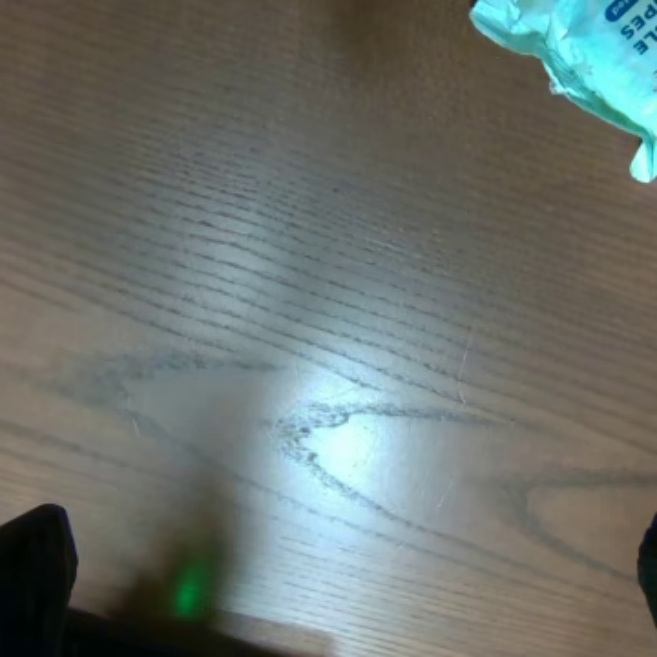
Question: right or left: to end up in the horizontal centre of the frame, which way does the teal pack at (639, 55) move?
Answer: left

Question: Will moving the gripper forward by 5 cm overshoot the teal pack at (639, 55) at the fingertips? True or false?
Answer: false

